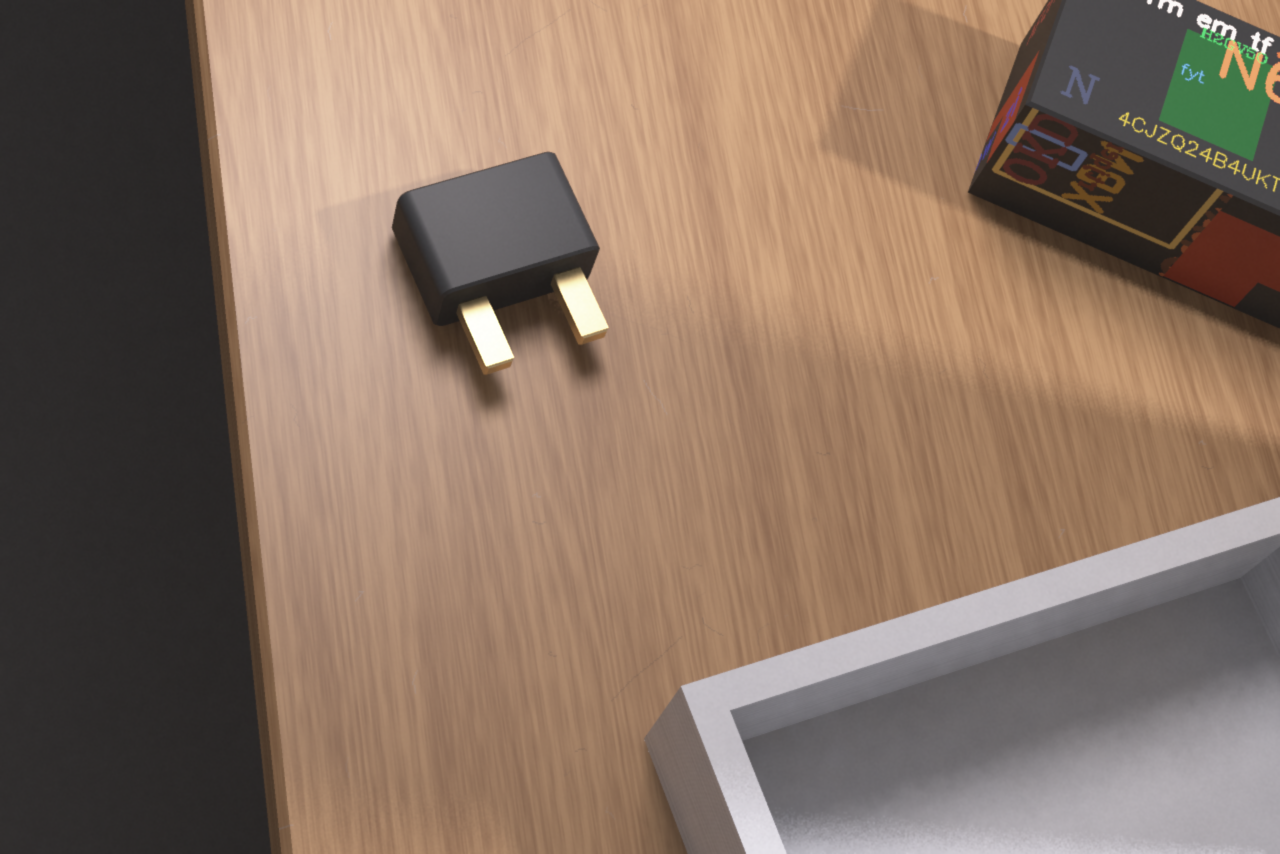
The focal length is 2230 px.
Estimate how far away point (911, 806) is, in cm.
45.2
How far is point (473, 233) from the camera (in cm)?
47.0
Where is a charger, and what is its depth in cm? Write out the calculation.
Location: (500, 250)
Edge pixels: (419, 291), (594, 236)
Size in pixels = √((594 − 419)² + (291 − 236)²) = 183 px
Physical size ≈ 3.9 cm
Distance from the camera = focal length × physical size ÷ size in pixels = 2230 × 3.9 ÷ 183 = 47.5 cm
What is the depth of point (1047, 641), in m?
0.47
